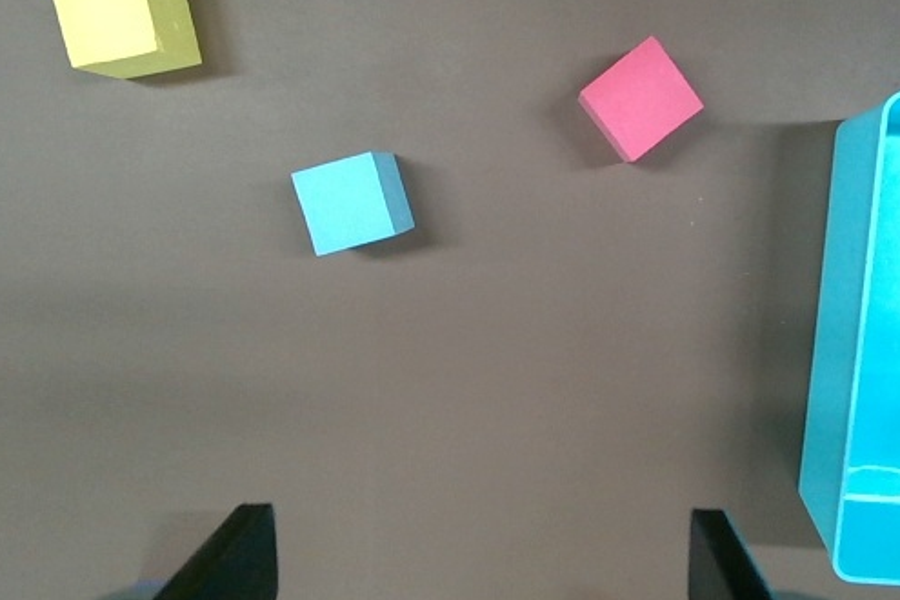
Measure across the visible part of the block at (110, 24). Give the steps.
True span: about 8.4 cm
Opposite edges: (63, 34), (187, 8)
Apparent span = sqrt((187 - 63)^2 + (34 - 8)^2) = 127 px
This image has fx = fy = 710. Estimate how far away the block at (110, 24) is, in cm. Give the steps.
Depth = focal length * true span / apparent span = 710 * 8.4 / 127 = 47.0 cm
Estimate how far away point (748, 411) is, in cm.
55.9
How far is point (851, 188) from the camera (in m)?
0.476
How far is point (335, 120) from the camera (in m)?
0.539
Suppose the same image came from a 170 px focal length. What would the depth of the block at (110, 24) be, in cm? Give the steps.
Depth = focal length * true span / apparent span = 170 * 8.4 / 127 = 11.2 cm
